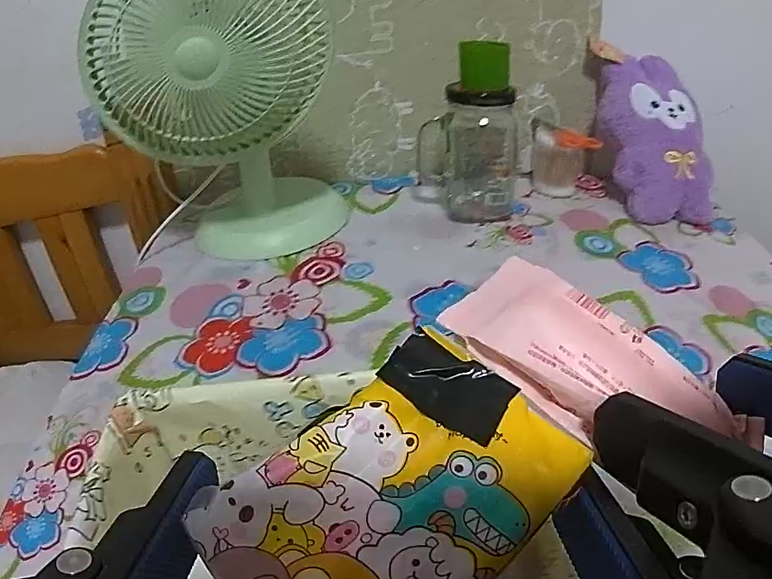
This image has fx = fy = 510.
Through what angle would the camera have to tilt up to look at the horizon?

around 34°

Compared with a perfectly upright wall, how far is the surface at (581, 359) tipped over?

around 72°

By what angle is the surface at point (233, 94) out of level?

around 79°

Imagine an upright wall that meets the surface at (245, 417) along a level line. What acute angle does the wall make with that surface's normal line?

around 82°

